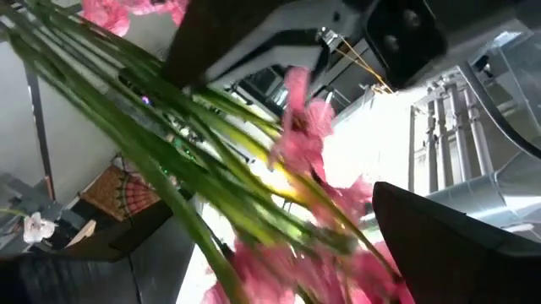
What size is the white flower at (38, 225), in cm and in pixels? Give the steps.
Physical size ≈ 2.6 cm
Edges: (38, 213), (38, 241)
Apparent size = 241 - 213 = 28 px
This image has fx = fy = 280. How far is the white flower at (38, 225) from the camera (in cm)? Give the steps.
Distance = focal length * physical size / apparent size = 280 * 2.6 / 28 = 26.0 cm
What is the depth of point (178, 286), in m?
0.09
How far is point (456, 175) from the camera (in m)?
2.17
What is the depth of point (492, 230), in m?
0.07
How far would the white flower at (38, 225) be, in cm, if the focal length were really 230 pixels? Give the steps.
Distance = focal length * physical size / apparent size = 230 * 2.6 / 28 = 21.4 cm
